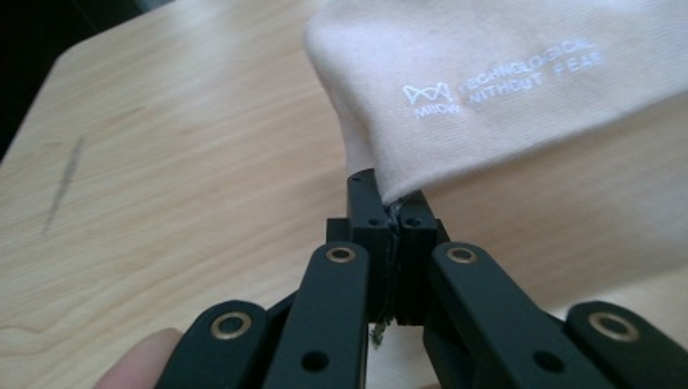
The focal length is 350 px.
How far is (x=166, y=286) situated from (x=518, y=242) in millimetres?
150

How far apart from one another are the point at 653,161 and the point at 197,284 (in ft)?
0.626

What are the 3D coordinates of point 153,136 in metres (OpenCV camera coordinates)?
(-0.128, -0.039, 0.236)

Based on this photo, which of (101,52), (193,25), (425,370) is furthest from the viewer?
(101,52)

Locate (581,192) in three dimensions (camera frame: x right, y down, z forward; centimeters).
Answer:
(9.0, -0.1, 13.2)

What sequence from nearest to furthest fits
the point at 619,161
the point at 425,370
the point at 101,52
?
1. the point at 425,370
2. the point at 619,161
3. the point at 101,52

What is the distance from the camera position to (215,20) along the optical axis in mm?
320

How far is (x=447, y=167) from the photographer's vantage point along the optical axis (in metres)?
0.076

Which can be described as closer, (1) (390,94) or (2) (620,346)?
(2) (620,346)

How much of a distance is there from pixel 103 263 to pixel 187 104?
0.121 m

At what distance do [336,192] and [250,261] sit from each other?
0.050 m

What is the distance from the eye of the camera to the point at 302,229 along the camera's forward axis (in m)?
0.158

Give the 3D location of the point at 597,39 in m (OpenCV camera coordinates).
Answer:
(0.054, -0.033, 0.074)

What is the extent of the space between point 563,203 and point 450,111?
81mm

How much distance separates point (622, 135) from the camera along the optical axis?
0.141 m

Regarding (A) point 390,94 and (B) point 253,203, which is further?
(B) point 253,203

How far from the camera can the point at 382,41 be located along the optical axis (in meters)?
0.094

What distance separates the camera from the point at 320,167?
17.6 centimetres

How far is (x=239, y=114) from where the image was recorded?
8.78 inches

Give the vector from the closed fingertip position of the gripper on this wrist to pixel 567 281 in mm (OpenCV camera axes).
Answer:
(64, 21, 3)

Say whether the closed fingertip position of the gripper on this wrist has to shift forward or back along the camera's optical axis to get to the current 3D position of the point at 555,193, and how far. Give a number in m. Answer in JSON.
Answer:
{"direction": "forward", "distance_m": 0.021}

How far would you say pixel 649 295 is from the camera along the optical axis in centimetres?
10.7

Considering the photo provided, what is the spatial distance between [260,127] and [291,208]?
0.221 feet

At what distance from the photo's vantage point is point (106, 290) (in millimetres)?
169

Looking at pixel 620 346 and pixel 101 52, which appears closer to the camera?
pixel 620 346

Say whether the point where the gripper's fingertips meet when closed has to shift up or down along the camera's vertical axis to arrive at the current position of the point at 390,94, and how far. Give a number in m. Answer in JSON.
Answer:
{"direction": "up", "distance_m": 0.032}

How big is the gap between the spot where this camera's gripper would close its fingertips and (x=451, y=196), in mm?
49
